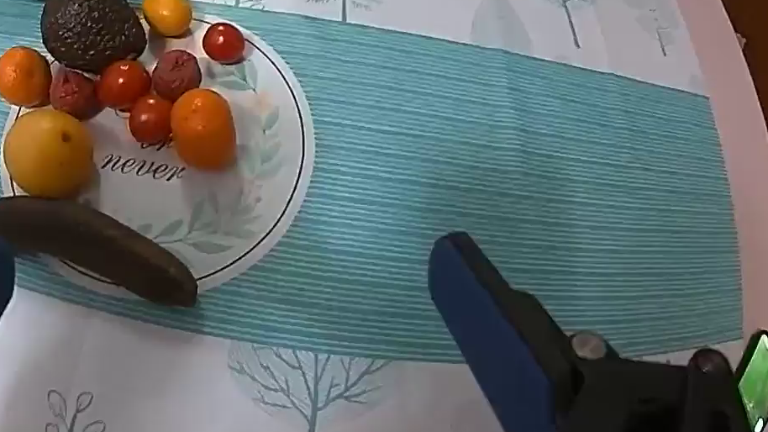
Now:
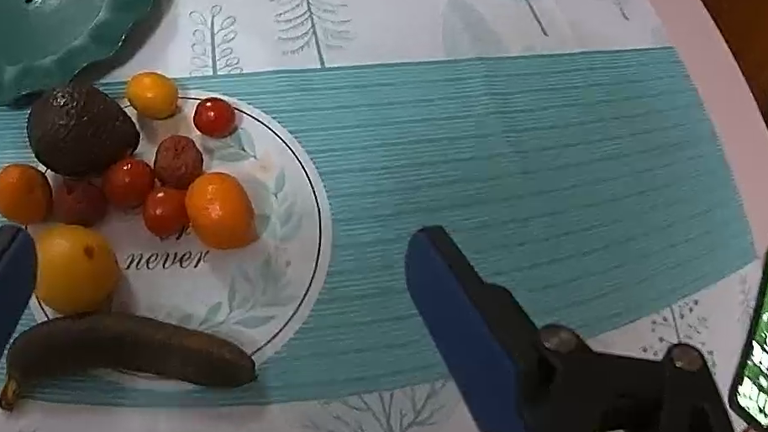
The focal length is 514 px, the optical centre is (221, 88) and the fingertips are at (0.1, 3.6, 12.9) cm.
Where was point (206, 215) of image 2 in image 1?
[186, 126]
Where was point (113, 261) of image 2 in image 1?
[90, 157]
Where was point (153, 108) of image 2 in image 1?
[166, 26]
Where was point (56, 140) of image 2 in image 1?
[64, 29]
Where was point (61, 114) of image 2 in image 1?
[74, 5]
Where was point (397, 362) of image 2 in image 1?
[342, 327]
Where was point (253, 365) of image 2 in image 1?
[196, 290]
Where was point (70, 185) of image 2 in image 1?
[67, 75]
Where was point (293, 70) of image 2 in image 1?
[314, 17]
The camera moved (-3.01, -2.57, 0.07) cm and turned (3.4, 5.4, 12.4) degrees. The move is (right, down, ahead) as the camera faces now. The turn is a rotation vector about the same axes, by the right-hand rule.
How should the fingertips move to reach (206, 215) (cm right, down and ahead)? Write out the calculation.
Same point in image 1: (186, 126)
Lens distortion: small
Corrected for the turn = (186, 126) rotated by (-3.4, -5.4, -12.4) degrees = (149, 169)
Shift in x = 149 - 206 = -57 px
Pixels from centre = 149 - 221 = -72 px
Depth = (focal length * move right - pixels from centre * move ahead) / shift = (514 * (-3.01) - (-72) * 0.07) / (-57) = (-1547.14 - (-5.04)) / (-57) = -1542.1 / (-57) = 27.1 cm
Right of the camera = (x - centre x) * depth / focal length = (206 - 221) * 27.1 / 514 = -0.8 cm
Down from the camera = (y - centre y) * depth / focal length = (215 - 88) * 27.1 / 514 = 6.7 cm
From the fingertips = (right, down, depth) - fingertips = (-0.8, 6.7, 27.1) - (0.1, 3.6, 12.9) = (-0.9, 3.1, 14.2) cm
Would the fingertips close on that exact spot? no
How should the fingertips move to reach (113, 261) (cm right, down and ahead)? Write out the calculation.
Same point in image 1: (90, 157)
Lens distortion: small
Corrected for the turn = (90, 157) rotated by (-3.4, -5.4, -12.4) degrees = (58, 224)
Shift in x = 58 - 113 = -55 px
Pixels from centre = 58 - 221 = -163 px
Depth = (focal length * move right - pixels from centre * move ahead) / shift = (514 * (-3.01) - (-163) * 0.07) / (-55) = (-1547.14 - (-11.41)) / (-55) = -1535.73 / (-55) = 27.9 cm
Right of the camera: about -6.2 cm
Down from the camera: about 10.0 cm
From the fingertips = (right, down, depth) - fingertips = (-6.2, 10.0, 27.9) - (0.1, 3.6, 12.9) = (-6.3, 6.4, 15.0) cm
Would the fingertips close on that exact spot? no
